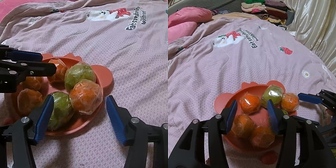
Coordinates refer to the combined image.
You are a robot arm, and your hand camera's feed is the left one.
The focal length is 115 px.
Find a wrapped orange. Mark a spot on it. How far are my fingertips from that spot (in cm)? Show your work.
Where the fingertips would meet: at (80, 100), depth: about 12.9 cm
Wrapped orange: at (86, 96), depth: about 11.9 cm
Ahead = object depth - fingertip depth = 11.9 - 12.9 = -1.0 cm
Right of the fingertips: about 0.7 cm
Down from the fingertips: about -0.8 cm
Total distance = sqrt(ahead^2 + right^2 + down^2) = sqrt((-1.0)^2 + 0.7^2 + (-0.8)^2) = 1.5 cm
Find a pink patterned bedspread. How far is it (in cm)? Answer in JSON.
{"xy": [146, 58], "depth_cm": 18.0}
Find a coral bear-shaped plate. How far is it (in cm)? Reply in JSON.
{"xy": [105, 75], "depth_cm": 16.3}
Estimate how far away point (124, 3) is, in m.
0.44
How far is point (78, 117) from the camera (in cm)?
13.8
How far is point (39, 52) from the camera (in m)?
0.25
